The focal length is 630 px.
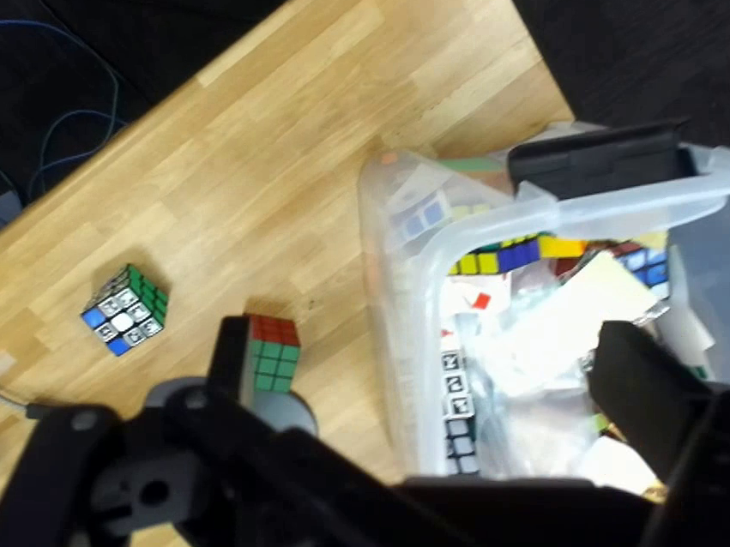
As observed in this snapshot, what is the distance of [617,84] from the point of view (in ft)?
4.68

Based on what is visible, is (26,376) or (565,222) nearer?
(565,222)

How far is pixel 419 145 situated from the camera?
0.62 m

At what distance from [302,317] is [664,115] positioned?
116.7 centimetres

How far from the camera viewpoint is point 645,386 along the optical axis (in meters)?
0.14

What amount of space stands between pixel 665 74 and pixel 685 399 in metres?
1.51

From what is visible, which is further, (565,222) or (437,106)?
(437,106)

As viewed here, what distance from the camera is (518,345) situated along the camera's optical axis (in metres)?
0.58

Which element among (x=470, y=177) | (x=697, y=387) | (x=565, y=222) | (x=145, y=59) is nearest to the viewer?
(x=697, y=387)

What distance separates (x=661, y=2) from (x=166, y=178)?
1233 millimetres

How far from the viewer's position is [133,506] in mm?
110

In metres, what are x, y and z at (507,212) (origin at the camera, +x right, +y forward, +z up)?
(0.077, 0.352, 0.034)

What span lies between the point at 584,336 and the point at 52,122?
1122mm

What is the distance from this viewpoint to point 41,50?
1175 mm

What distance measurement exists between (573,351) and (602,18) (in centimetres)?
104.6

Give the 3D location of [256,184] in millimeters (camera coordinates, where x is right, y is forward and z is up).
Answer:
(-105, 600, 86)

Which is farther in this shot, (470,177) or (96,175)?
(96,175)

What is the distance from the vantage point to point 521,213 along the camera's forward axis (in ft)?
1.16

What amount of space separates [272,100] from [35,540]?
1.751ft

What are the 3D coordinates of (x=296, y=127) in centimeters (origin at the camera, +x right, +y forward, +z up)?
(-6.5, 58.8, 13.8)

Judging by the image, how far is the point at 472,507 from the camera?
9.3 centimetres

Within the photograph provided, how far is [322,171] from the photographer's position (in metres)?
0.61

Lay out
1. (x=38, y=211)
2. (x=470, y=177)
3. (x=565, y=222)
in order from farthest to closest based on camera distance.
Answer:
(x=38, y=211), (x=470, y=177), (x=565, y=222)
